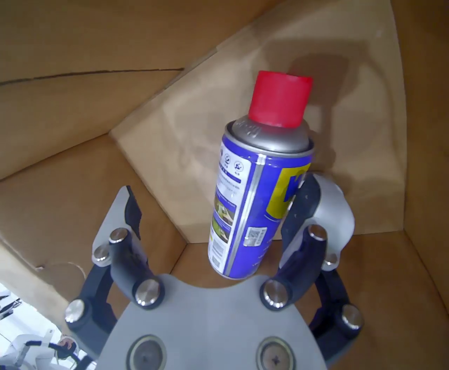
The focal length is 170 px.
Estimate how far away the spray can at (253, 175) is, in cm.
11.1
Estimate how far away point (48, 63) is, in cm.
5.6
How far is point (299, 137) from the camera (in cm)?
9.7
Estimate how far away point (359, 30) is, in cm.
9.6
